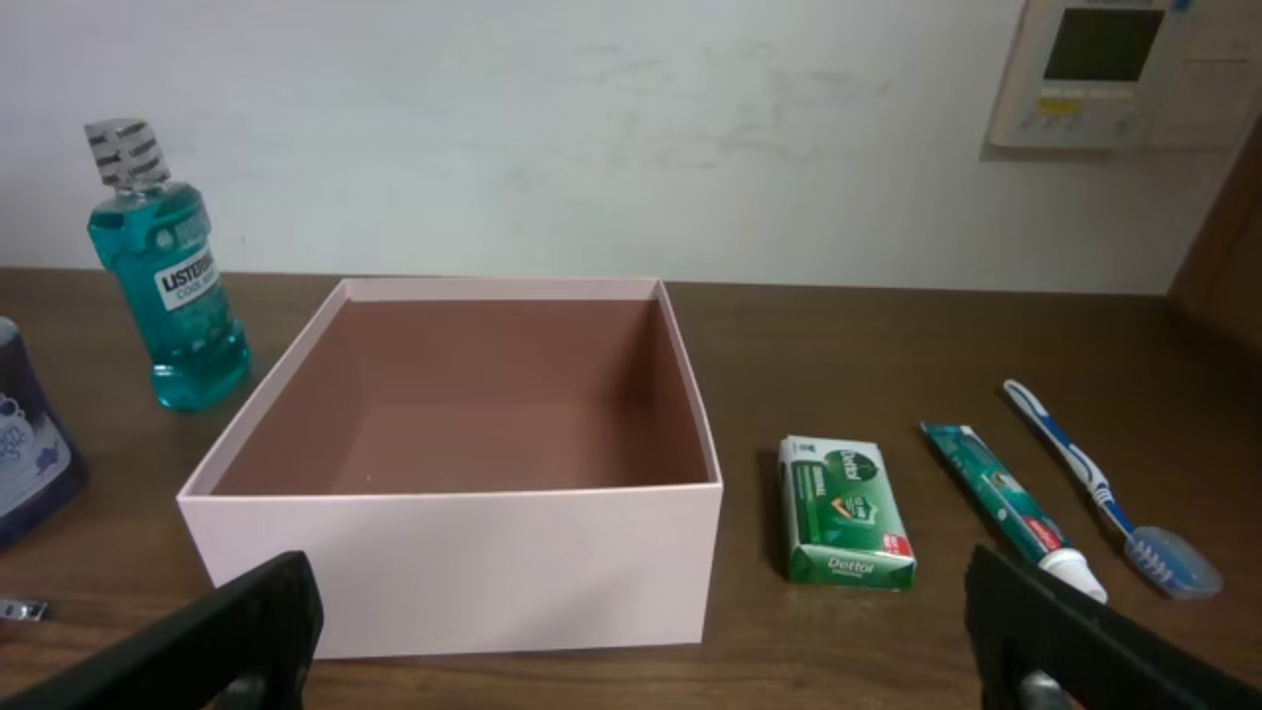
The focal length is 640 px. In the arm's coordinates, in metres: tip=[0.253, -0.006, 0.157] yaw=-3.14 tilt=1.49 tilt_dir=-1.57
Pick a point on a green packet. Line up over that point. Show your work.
Green packet: at (848, 535)
Where the gripper would land: below the image
Offset right in the image ≈ 0.109 m
Offset up in the image ≈ 0.158 m
Image right, in the arm's axes = (cos(yaw), sin(yaw)) = (cos(-3.14), sin(-3.14)) = (-1.000, -0.002)
Image up, in the arm's axes = (-sin(yaw), cos(yaw)) = (0.002, -1.000)
Move = offset right × image right + offset up × image up = 0.109 × (-1.000, -0.002) + 0.158 × (0.002, -1.000) = (-0.109, -0.158) m
New position = tip + move = (0.253, -0.006) + (-0.109, -0.158) = (0.144, -0.164) m
Length of the move = √((-0.109)² + (-0.158)²) = 0.192 m
Lined up before moving (within 0.02 m)? 0.192 ≥ 0.02, so no
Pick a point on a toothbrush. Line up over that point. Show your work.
Toothbrush: at (1164, 555)
Where the gripper would land: below the image
Offset right in the image ≈ 0.270 m
Offset up in the image ≈ 0.163 m
Image right, in the arm's axes = (cos(yaw), sin(yaw)) = (cos(-3.14), sin(-3.14)) = (-1.000, -0.002)
Image up, in the arm's axes = (-sin(yaw), cos(yaw)) = (0.002, -1.000)
Move = offset right × image right + offset up × image up = 0.270 × (-1.000, -0.002) + 0.163 × (0.002, -1.000) = (-0.270, -0.164) m
New position = tip + move = (0.253, -0.006) + (-0.270, -0.164) = (-0.017, -0.170) m
Length of the move = √((-0.270)² + (-0.164)²) = 0.316 m
Lined up before moving (within 0.02 m)? 0.316 ≥ 0.02, so no
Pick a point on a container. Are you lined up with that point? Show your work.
Container: at (462, 450)
Where the gripper would land: below the image
Offset right in the image ≈ -0.097 m
Offset up in the image ≈ 0.247 m
Image right, in the arm's axes = (cos(yaw), sin(yaw)) = (cos(-3.14), sin(-3.14)) = (-1.000, -0.002)
Image up, in the arm's axes = (-sin(yaw), cos(yaw)) = (0.002, -1.000)
Move = offset right × image right + offset up × image up = -0.097 × (-1.000, -0.002) + 0.247 × (0.002, -1.000) = (0.097, -0.247) m
New position = tip + move = (0.253, -0.006) + (0.097, -0.247) = (0.350, -0.253) m
Length of the move = √(0.097² + (-0.247)²) = 0.265 m
Lined up (within 0.02 m)? 0.265 ≥ 0.02, so no
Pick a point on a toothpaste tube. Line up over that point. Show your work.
Toothpaste tube: at (1028, 525)
Where the gripper would land: below the image
Offset right in the image ≈ 0.206 m
Offset up in the image ≈ 0.175 m
Image right, in the arm's axes = (cos(yaw), sin(yaw)) = (cos(-3.14), sin(-3.14)) = (-1.000, -0.002)
Image up, in the arm's axes = (-sin(yaw), cos(yaw)) = (0.002, -1.000)
Move = offset right × image right + offset up × image up = 0.206 × (-1.000, -0.002) + 0.175 × (0.002, -1.000) = (-0.206, -0.175) m
New position = tip + move = (0.253, -0.006) + (-0.206, -0.175) = (0.047, -0.181) m
Length of the move = √((-0.206)² + (-0.175)²) = 0.270 m
Lined up before moving (within 0.02 m)? 0.270 ≥ 0.02, so no
